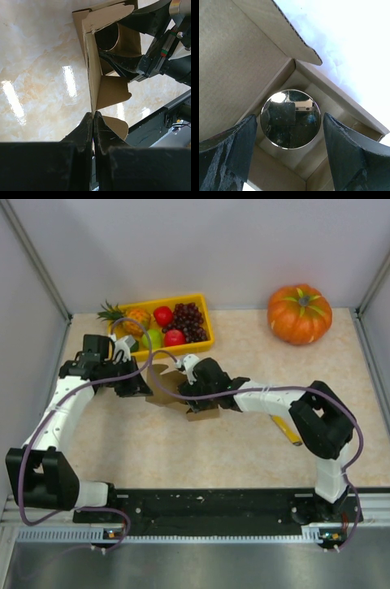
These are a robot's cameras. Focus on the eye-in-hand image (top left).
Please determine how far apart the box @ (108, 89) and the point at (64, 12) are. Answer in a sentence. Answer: Measured in 3D, the distance from the box @ (108, 89) to the point at (64, 12) is 15.6 centimeters.
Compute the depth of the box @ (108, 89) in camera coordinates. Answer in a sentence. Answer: The z-distance from the camera to the box @ (108, 89) is 22.4 centimeters.
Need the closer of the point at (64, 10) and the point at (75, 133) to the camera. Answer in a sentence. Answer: Out of the point at (64, 10) and the point at (75, 133), closest to the camera is the point at (75, 133).
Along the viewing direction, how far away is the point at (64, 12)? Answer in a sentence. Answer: The range from the camera to the point at (64, 12) is 26.3 centimeters.
